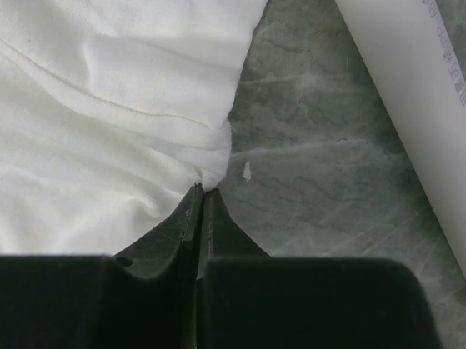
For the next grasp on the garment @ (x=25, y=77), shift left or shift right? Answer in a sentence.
I'm going with left.
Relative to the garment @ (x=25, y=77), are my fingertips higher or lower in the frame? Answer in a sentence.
In the frame, the fingertips appear lower than the garment @ (x=25, y=77).
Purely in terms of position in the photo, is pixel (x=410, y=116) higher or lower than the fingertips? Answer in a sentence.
Pixel (x=410, y=116) is higher in the photo.
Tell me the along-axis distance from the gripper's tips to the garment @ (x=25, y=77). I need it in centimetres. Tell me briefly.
Roughly 2.4 centimeters ahead of the tips.
